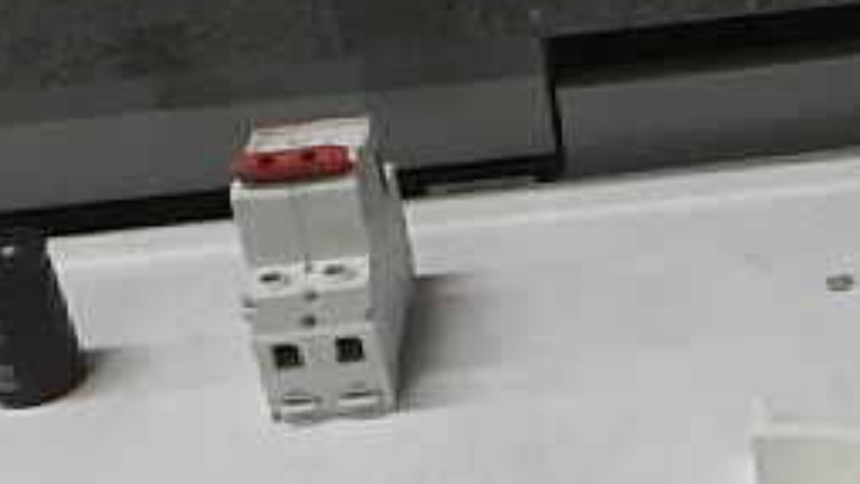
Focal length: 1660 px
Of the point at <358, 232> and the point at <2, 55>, the point at <2, 55> is higher.
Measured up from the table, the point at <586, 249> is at zero inches.
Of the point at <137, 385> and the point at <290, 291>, the point at <290, 291> is higher.
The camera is ten inches above the table.
